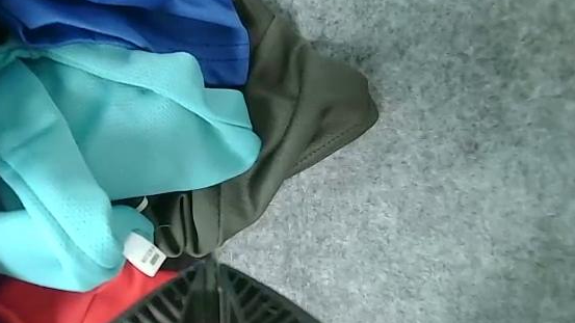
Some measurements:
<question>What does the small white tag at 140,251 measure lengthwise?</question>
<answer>0.014 m.</answer>
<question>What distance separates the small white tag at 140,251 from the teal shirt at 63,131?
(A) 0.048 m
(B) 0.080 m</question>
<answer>A</answer>
